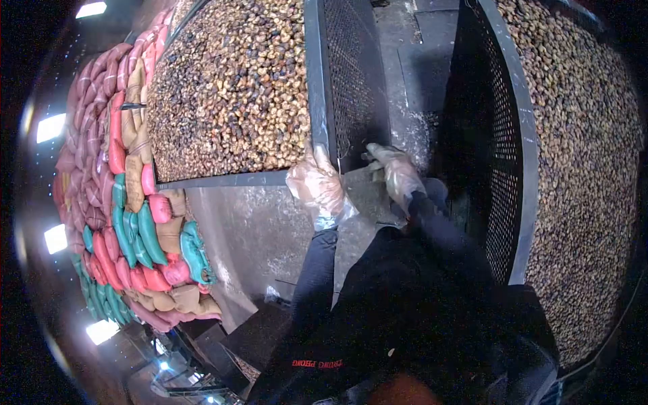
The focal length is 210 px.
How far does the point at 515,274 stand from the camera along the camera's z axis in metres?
0.307

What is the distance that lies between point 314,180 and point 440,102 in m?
1.088

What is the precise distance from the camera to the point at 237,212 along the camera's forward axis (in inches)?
83.28

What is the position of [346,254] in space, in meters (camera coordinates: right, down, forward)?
(0.073, 0.454, 1.593)

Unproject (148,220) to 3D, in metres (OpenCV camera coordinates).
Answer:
(-2.660, 0.328, 1.999)

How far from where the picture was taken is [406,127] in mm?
1180

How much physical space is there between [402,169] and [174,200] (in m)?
3.228

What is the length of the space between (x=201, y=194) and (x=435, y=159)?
9.223ft

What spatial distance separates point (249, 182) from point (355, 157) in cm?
31.6

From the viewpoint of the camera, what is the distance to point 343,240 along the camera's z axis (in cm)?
156.2

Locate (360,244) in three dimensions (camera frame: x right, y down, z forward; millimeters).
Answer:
(182, 361, 1537)

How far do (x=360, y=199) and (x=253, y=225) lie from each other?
4.022 feet

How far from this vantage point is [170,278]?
232.3cm

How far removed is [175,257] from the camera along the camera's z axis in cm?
245.3

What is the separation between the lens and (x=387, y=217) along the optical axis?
1.433 meters

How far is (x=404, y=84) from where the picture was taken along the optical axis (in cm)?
112.1

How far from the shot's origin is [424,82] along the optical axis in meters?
1.053
